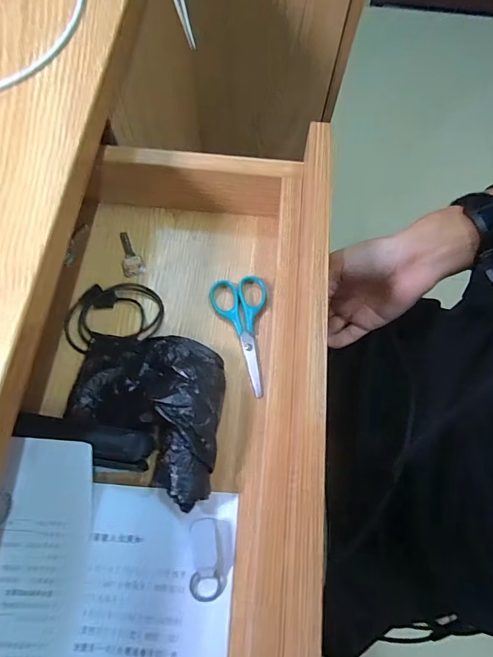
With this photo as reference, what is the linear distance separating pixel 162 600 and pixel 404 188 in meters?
2.330

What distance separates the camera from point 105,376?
33.3 cm

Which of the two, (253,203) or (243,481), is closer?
(243,481)

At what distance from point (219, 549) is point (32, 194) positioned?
0.284 meters

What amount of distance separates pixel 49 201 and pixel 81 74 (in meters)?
0.119

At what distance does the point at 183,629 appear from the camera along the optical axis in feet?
0.888

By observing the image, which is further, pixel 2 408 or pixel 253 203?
pixel 253 203

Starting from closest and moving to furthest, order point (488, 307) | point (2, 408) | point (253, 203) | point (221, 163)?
point (2, 408) → point (488, 307) → point (221, 163) → point (253, 203)

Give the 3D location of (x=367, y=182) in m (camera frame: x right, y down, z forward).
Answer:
(0.661, -0.798, 2.114)

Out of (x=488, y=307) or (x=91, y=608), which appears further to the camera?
(x=488, y=307)

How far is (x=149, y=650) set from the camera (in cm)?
26.7

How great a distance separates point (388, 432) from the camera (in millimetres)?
315

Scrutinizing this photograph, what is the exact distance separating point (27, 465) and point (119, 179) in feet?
0.852

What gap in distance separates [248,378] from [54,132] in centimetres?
24.0

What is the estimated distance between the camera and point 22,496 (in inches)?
11.29

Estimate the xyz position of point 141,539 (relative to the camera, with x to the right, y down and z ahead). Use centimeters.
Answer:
(-7.9, 15.9, 29.1)

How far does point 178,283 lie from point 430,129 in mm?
2088

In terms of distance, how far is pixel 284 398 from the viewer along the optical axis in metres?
0.270

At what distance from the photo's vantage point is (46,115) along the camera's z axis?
0.286m

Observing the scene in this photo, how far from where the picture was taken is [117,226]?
39.2 centimetres

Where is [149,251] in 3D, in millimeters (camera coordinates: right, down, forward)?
(-95, -76, 382)

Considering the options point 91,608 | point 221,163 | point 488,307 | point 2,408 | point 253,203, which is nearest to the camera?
point 2,408

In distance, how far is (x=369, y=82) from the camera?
5.589ft
